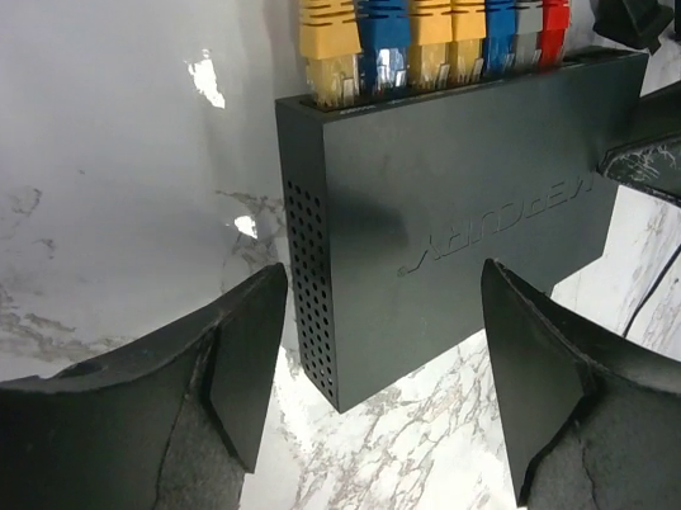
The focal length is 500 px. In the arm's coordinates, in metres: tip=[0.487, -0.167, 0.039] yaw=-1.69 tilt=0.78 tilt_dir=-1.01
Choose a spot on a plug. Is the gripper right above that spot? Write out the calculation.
Plug: pixel (630, 18)
Where the gripper would land: (380, 269)
Gap right in the picture ≈ 0.124 m
Gap up in the picture ≈ 0.066 m
Picture right, in the arm's axes = (cos(yaw), sin(yaw)) = (cos(-1.69), sin(-1.69)) = (-0.119, -0.993)
Picture up, in the arm's axes = (-sin(yaw), cos(yaw)) = (0.993, -0.119)
Move = gap right × picture right + gap up × picture up = 0.124 × (-0.119, -0.993) + 0.066 × (0.993, -0.119) = (0.051, -0.131) m
Goal = tip + move = (0.487, -0.167) + (0.051, -0.131) = (0.538, -0.298) m
Length of the move = √(0.051² + (-0.131)²) = 0.141 m
Lined up (within 0.02 m)? 0.141 ≥ 0.02, so no
